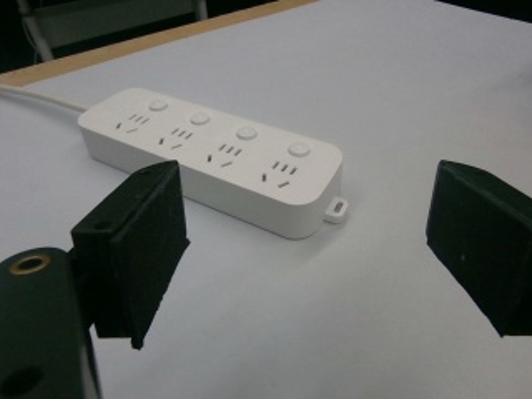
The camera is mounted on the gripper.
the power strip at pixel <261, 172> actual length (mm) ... 208
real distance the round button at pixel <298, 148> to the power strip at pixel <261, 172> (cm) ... 3.4
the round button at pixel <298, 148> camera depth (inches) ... 9.8
